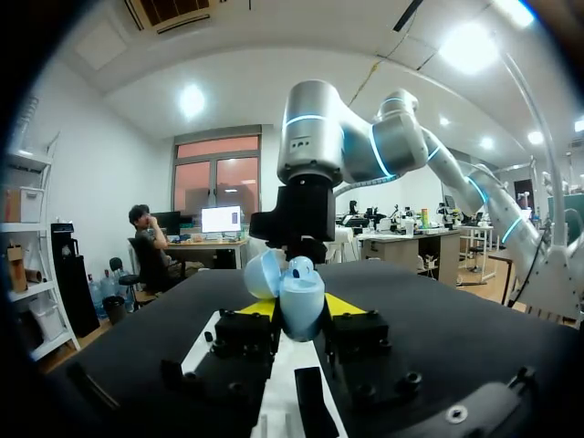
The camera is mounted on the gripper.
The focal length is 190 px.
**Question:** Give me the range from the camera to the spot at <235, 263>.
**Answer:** roughly 2.01 m

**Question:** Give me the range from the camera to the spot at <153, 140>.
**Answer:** roughly 2.26 m

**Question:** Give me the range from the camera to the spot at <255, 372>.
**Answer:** roughly 0.05 m

